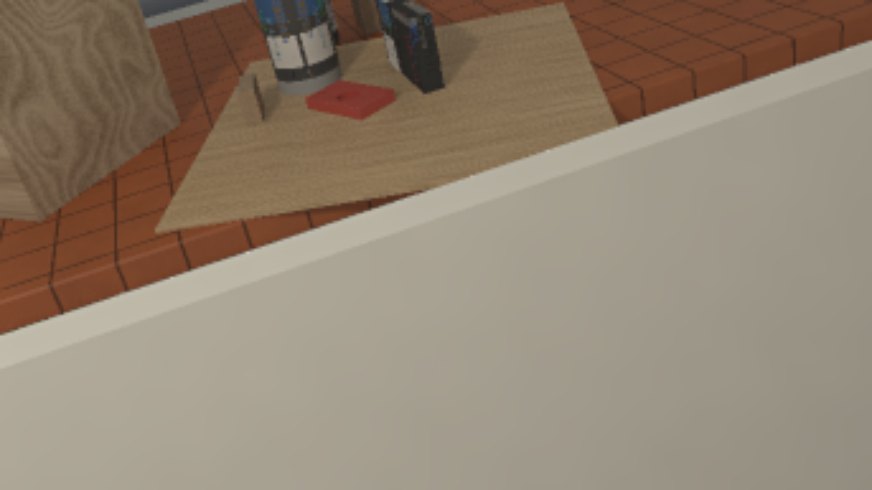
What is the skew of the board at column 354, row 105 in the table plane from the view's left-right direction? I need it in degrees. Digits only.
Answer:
42
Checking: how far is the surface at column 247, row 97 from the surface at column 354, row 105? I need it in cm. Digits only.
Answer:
10.7
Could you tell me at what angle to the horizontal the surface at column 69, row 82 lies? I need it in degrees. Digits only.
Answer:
90
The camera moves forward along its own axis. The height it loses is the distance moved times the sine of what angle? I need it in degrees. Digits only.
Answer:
31
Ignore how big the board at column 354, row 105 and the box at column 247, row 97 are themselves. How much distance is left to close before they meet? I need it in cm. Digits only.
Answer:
4.5
